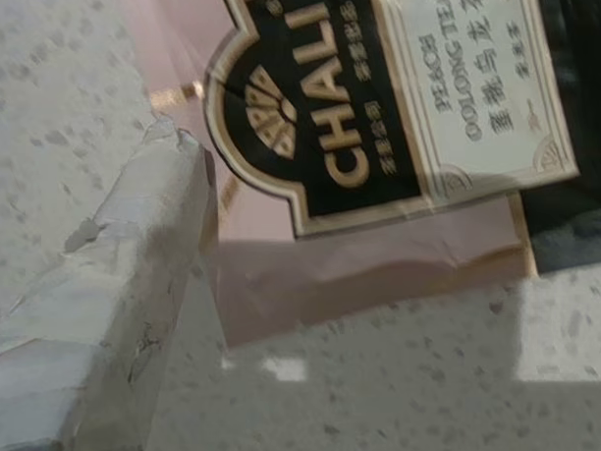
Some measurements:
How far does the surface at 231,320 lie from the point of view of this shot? The camera is 135 mm from the surface at 231,320.
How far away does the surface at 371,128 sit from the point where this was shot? I'd say 117 mm.
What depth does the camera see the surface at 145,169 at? 108 mm, roughly.
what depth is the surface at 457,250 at Roughly 118 mm from the viewpoint.
